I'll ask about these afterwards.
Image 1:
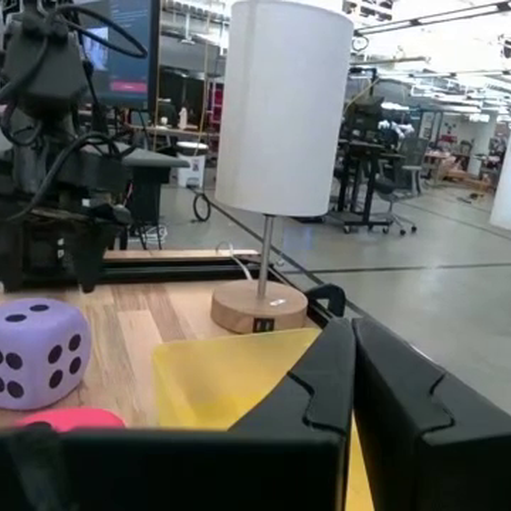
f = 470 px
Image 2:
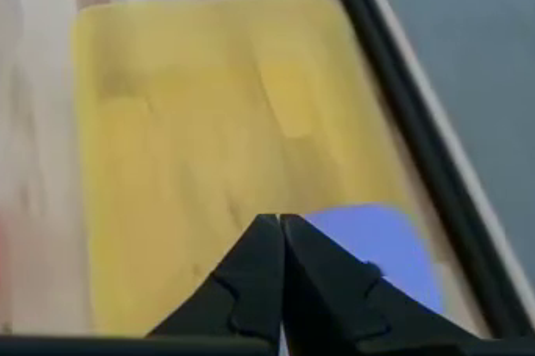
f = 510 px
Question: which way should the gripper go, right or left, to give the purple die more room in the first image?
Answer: right

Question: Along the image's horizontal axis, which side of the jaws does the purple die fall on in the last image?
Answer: right

